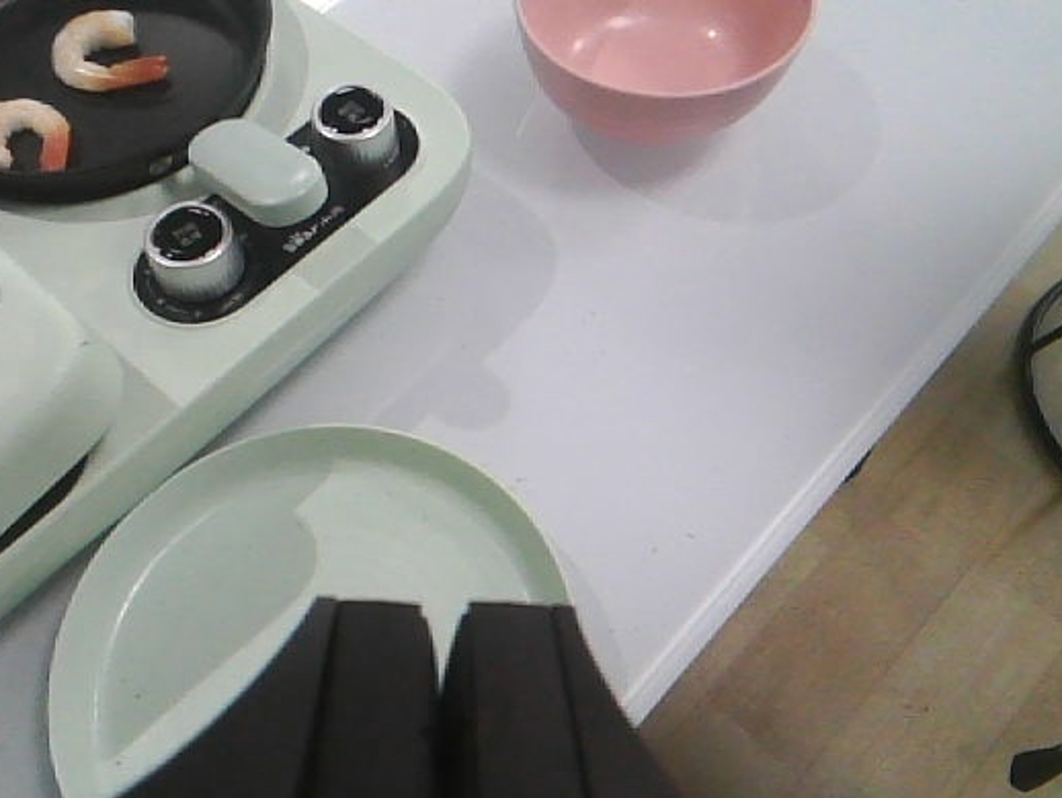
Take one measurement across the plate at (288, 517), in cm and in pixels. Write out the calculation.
Actual span ≈ 17.3 cm
Edge pixels: (49, 675), (497, 486)
Span in the image = √((497 - 49)² + (675 - 486)²) = 486 px
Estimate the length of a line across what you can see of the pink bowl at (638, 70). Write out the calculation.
Actual span ≈ 10.6 cm
Edge pixels: (534, 71), (784, 71)
Span in the image = 784 - 534 = 250 px
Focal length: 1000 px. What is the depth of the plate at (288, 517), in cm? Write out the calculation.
Depth = focal length × actual span / span in the image = 1000 × 17.3 / 486 = 35.6 cm
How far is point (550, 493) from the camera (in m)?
0.401
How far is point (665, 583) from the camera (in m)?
0.381
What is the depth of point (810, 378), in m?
0.423
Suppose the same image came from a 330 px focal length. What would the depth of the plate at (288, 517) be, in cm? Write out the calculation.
Depth = focal length × actual span / span in the image = 330 × 17.3 / 486 = 11.7 cm
